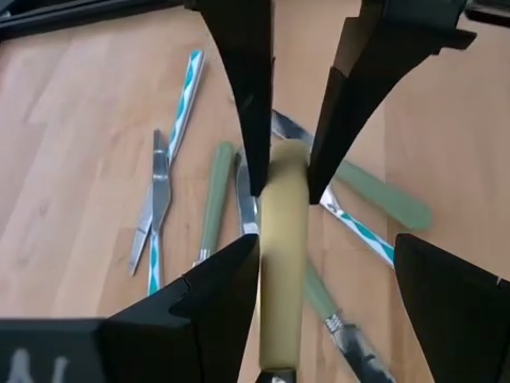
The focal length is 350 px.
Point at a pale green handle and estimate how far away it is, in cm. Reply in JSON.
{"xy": [225, 149], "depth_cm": 30.9}
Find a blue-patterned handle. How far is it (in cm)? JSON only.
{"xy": [194, 64], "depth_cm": 36.5}
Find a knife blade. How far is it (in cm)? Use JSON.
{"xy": [360, 355], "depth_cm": 21.5}
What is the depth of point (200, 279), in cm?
7.3
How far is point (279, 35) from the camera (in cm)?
36.0
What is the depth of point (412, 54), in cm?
10.0
